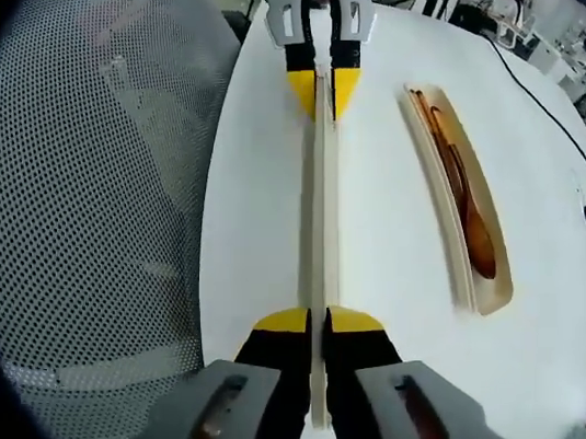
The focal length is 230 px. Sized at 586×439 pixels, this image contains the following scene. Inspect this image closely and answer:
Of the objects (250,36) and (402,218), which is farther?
(250,36)

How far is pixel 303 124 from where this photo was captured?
20.0cm

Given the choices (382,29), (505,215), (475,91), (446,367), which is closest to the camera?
(446,367)

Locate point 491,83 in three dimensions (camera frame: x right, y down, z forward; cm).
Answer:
(34.3, -23.5, 23.8)

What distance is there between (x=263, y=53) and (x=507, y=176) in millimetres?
344

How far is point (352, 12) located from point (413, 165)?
0.141m

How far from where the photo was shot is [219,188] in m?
0.182

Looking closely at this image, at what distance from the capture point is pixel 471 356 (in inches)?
4.90

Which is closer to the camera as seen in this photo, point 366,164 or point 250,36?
point 366,164

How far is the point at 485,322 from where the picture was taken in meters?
0.133

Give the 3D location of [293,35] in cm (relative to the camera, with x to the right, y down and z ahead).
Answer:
(-0.3, -13.5, 13.1)

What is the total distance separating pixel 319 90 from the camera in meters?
0.163

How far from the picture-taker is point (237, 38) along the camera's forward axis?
25.8 cm

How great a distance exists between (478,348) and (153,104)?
0.345m

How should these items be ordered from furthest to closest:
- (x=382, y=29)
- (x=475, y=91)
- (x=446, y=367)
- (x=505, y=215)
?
(x=382, y=29), (x=475, y=91), (x=505, y=215), (x=446, y=367)

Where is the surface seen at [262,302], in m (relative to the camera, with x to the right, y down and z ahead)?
(-0.022, 0.058, 0.152)

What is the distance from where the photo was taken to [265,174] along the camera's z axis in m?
0.184

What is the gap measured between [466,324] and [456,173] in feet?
0.441

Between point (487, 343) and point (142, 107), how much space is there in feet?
1.154

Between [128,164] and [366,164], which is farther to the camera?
[366,164]

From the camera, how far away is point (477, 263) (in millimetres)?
139

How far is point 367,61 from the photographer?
0.236 metres

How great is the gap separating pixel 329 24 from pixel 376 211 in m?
0.331
